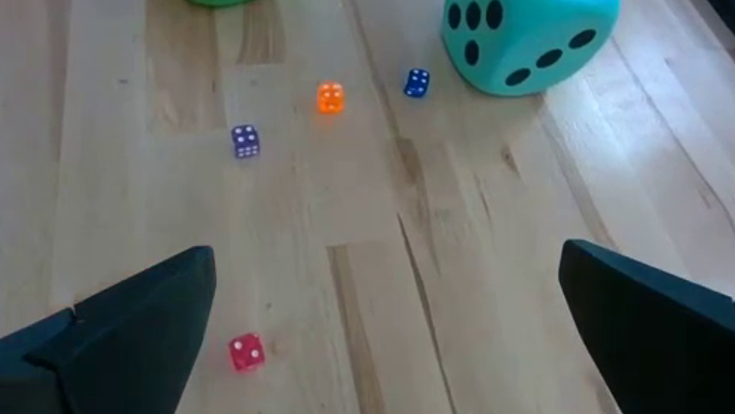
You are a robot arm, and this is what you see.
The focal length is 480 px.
Find the distance between the small red die at (246, 351) and the camera. Measure in centimeters. Round it. Digits only.
21
How far is point (368, 127) located from point (634, 296)? Measure in centimeters. Round it. Digits only.
23
Camera distance of point (280, 179)? Measure in centimeters. Round it. Digits only.
27
Depth-wise, which is further back, point (249, 121) or point (551, 109)?
point (551, 109)
what depth is point (634, 296) at
Measure in centimeters. Round it. Digits only.
9
